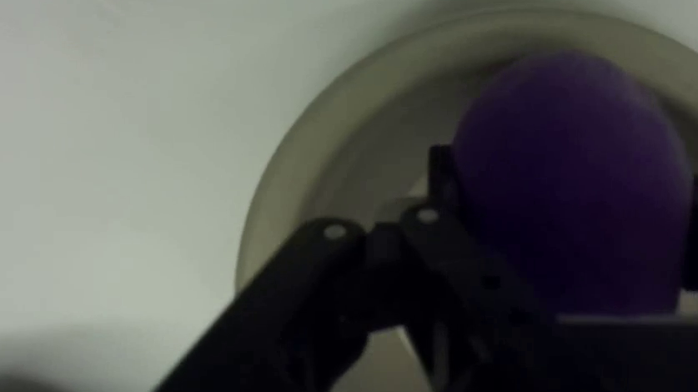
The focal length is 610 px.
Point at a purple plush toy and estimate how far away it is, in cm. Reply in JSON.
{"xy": [573, 168], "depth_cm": 12.8}
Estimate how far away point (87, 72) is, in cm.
21.0
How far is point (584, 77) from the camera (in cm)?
14.3
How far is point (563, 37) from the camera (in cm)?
17.3
